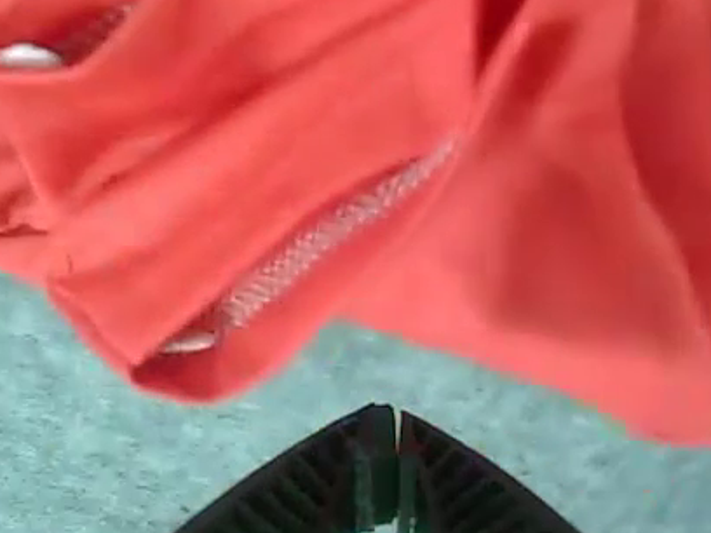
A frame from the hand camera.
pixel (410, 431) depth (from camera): 12.8 centimeters
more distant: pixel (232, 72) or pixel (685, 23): pixel (232, 72)
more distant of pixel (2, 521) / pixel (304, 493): pixel (2, 521)
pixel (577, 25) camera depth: 12.9 centimeters
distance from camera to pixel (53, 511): 24.5 centimeters
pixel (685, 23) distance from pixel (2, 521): 23.7 centimeters
